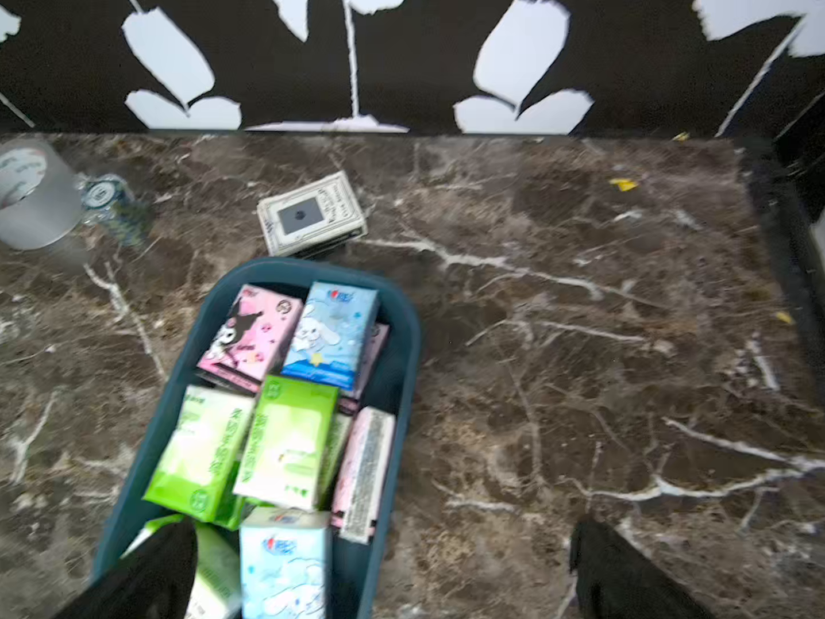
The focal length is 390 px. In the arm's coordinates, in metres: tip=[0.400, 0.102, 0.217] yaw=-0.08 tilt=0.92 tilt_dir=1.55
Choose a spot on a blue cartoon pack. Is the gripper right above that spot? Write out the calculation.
Blue cartoon pack: at (332, 331)
Where the gripper would land: (401, 525)
Gap right in the picture ~ -0.045 m
Gap up in the picture ~ 0.116 m
Picture right, in the arm's axes = (cos(yaw), sin(yaw)) = (cos(-0.08), sin(-0.08)) = (0.997, -0.080)
Picture up, in the arm's axes = (-sin(yaw), cos(yaw)) = (0.080, 0.997)
Move = gap right * picture right + gap up * picture up = -0.045 * (0.997, -0.080) + 0.116 * (0.080, 0.997) = (-0.036, 0.119) m
New position = tip + move = (0.400, 0.102) + (-0.036, 0.119) = (0.364, 0.221) m
Distance to move = sqrt((-0.036)**2 + 0.119**2) = 0.124 m
Lined up (within 0.02 m)? 0.124 >= 0.02, so no
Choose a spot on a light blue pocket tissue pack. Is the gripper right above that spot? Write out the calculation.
Light blue pocket tissue pack: at (282, 538)
Where the gripper would land: (401, 525)
Gap right in the picture ~ -0.071 m
Gap up in the picture ~ -0.007 m
Picture right, in the arm's axes = (cos(yaw), sin(yaw)) = (cos(-0.08), sin(-0.08)) = (0.997, -0.080)
Picture up, in the arm's axes = (-sin(yaw), cos(yaw)) = (0.080, 0.997)
Move = gap right * picture right + gap up * picture up = -0.071 * (0.997, -0.080) + (-0.007) * (0.080, 0.997) = (-0.071, -0.001) m
New position = tip + move = (0.400, 0.102) + (-0.071, -0.001) = (0.329, 0.101) m
Distance to move = sqrt((-0.071)**2 + (-0.001)**2) = 0.071 m
Lined up (within 0.02 m)? 0.071 >= 0.02, so no
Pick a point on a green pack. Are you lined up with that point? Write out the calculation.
Green pack: at (198, 461)
Where the gripper would land: (401, 525)
Gap right in the picture ~ -0.128 m
Gap up in the picture ~ 0.034 m
Picture right, in the arm's axes = (cos(yaw), sin(yaw)) = (cos(-0.08), sin(-0.08)) = (0.997, -0.080)
Picture up, in the arm's axes = (-sin(yaw), cos(yaw)) = (0.080, 0.997)
Move = gap right * picture right + gap up * picture up = -0.128 * (0.997, -0.080) + 0.034 * (0.080, 0.997) = (-0.125, 0.044) m
New position = tip + move = (0.400, 0.102) + (-0.125, 0.044) = (0.275, 0.146) m
Distance to move = sqrt((-0.125)**2 + 0.044**2) = 0.133 m
Lined up (within 0.02 m)? 0.133 >= 0.02, so no
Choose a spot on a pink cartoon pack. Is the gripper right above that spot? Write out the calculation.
Pink cartoon pack: at (244, 351)
Where the gripper would land: (401, 525)
Gap right in the picture ~ -0.109 m
Gap up in the picture ~ 0.103 m
Picture right, in the arm's axes = (cos(yaw), sin(yaw)) = (cos(-0.08), sin(-0.08)) = (0.997, -0.080)
Picture up, in the arm's axes = (-sin(yaw), cos(yaw)) = (0.080, 0.997)
Move = gap right * picture right + gap up * picture up = -0.109 * (0.997, -0.080) + 0.103 * (0.080, 0.997) = (-0.100, 0.111) m
New position = tip + move = (0.400, 0.102) + (-0.100, 0.111) = (0.300, 0.213) m
Distance to move = sqrt((-0.100)**2 + 0.111**2) = 0.149 m
Lined up (within 0.02 m)? 0.149 >= 0.02, so no
